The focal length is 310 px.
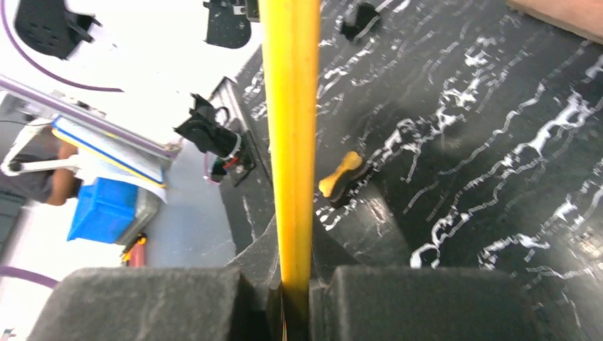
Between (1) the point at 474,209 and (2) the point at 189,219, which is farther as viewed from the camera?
(2) the point at 189,219

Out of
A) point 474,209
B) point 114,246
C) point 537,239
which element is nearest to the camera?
point 537,239

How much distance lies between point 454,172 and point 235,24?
36.0 cm

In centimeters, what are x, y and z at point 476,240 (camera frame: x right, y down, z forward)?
(17.0, 6.5, 30.0)

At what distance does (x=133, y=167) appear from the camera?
87.3cm

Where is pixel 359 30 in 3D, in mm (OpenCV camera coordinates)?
(104, -260, 558)

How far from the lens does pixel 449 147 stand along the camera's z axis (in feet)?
1.163

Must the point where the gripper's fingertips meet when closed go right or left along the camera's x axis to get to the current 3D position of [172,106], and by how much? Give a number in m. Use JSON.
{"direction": "left", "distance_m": 0.231}

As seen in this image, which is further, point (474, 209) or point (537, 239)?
point (474, 209)

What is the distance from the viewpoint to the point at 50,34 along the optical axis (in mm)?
420

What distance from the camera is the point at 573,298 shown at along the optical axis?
0.780ft

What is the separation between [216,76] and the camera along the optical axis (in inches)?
35.17

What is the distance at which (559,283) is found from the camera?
24.6 cm

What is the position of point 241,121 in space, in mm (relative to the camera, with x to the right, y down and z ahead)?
(-145, -126, 738)

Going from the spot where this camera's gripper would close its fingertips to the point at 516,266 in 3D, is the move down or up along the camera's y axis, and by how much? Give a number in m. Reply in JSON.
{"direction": "down", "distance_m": 0.065}

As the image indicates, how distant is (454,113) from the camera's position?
1.204ft

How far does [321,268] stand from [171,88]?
566 mm

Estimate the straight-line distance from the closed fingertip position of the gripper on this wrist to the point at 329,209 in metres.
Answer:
0.300

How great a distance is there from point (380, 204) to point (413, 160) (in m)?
0.067

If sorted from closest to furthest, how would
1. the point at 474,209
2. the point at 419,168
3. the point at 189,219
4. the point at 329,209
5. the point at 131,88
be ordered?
the point at 474,209 < the point at 419,168 < the point at 329,209 < the point at 131,88 < the point at 189,219

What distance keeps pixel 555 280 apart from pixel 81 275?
0.324 metres

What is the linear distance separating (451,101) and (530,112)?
8.5 cm

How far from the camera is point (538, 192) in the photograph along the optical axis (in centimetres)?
27.9

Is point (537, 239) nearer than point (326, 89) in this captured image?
Yes

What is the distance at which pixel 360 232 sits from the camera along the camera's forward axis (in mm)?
394

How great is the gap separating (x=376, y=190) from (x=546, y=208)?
0.178 meters

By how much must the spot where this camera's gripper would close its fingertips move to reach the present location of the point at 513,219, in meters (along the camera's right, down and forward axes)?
(0.205, 0.025, 0.135)
